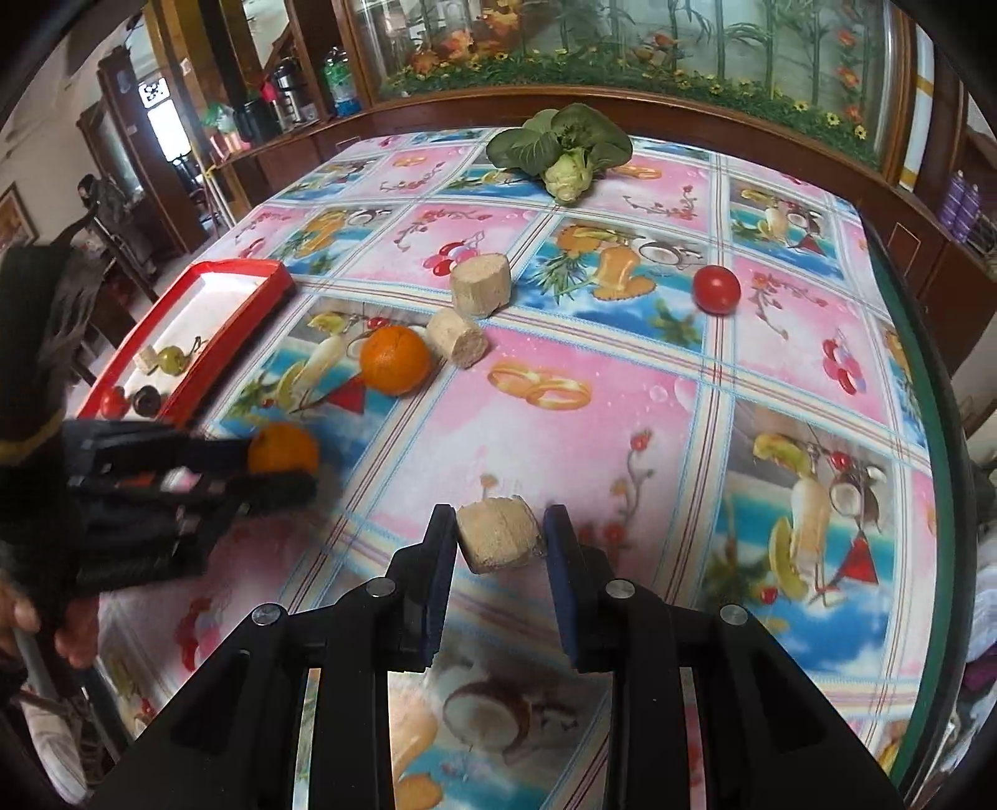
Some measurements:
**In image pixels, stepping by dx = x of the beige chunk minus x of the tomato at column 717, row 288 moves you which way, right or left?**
left

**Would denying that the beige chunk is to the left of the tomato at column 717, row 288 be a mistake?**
yes

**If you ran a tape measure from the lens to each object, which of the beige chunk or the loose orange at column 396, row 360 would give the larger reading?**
the loose orange

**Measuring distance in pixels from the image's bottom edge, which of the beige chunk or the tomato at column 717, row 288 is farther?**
the tomato

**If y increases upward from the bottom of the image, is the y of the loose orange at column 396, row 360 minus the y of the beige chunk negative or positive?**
positive

